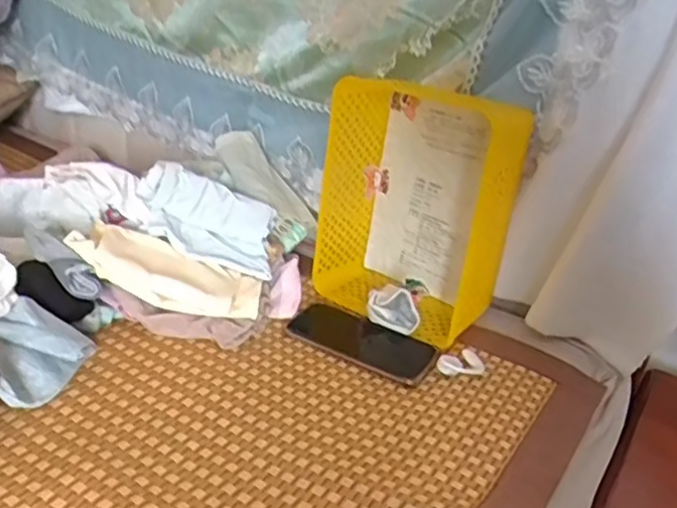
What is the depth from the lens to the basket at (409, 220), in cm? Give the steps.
Edge pixels: (471, 95), (413, 337)
Physical size across the line of sight ≈ 29.8 cm
Size in pixels = sqrt((471 - 413)^2 + (337 - 95)^2) = 249 px
Focal length ≈ 640 px
Depth = focal length * physical size / size in pixels = 640 * 29.8 / 249 = 76.6 cm
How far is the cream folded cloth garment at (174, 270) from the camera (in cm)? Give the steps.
Edge pixels: (65, 236), (257, 315)
Physical size across the line of sight ≈ 23.7 cm
Size in pixels = sqrt((257 - 65)^2 + (315 - 236)^2) = 208 px
Depth = focal length * physical size / size in pixels = 640 * 23.7 / 208 = 72.9 cm
